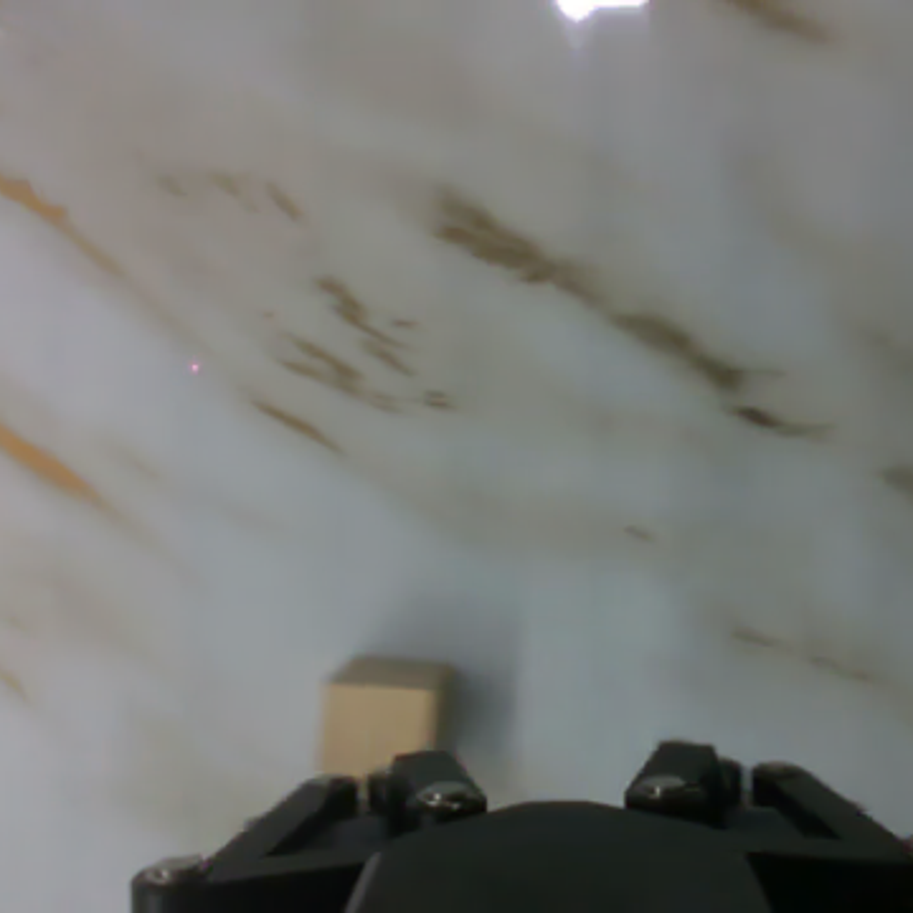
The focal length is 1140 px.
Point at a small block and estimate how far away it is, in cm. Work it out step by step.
Position in the image: (384, 693)
Opposite edges: (326, 712), (437, 723)
Apparent size = √((437 − 326)² + (723 − 712)²) = 112 px
Actual size ≈ 3.0 cm
Distance from the camera = focal length × actual size ÷ apparent size = 1140 × 3.0 ÷ 112 = 30.5 cm
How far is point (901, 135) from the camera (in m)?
0.317
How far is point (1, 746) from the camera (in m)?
0.345
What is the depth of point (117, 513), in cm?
33.7
